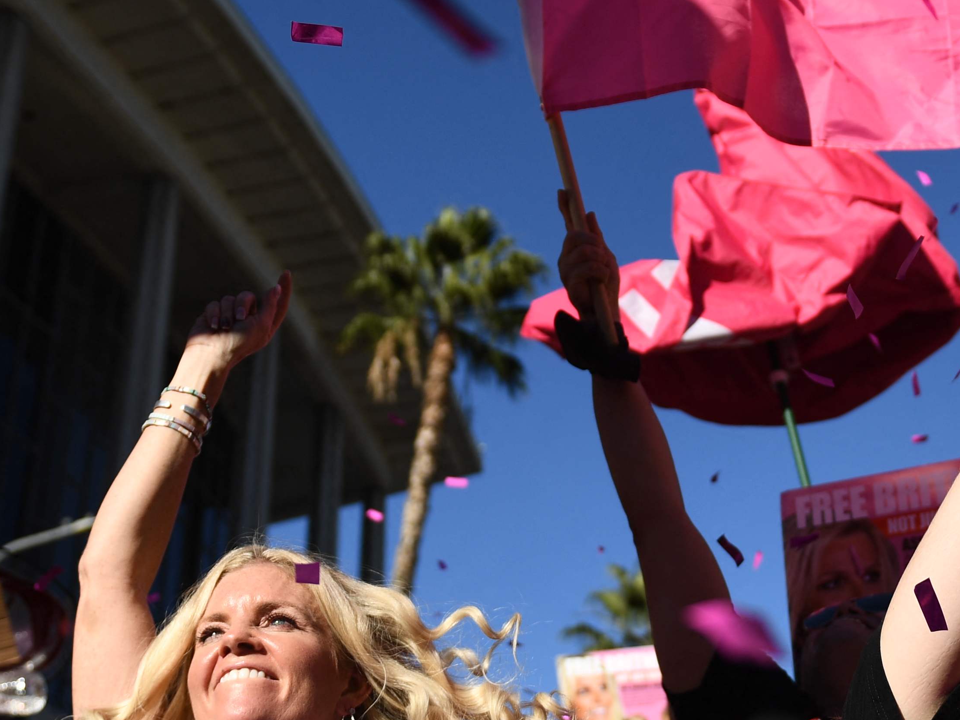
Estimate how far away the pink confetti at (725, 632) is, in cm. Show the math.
Opposite edges: (686, 608), (777, 659)
Physical span ≈ 18.0 cm
Apparent span = sqrt((777 - 686)^2 + (659 - 608)^2) = 104 px
Focal length ≈ 1490 px
Distance from the camera = focal length * physical span / apparent span = 1490 * 18.0 / 104 = 257.9 cm
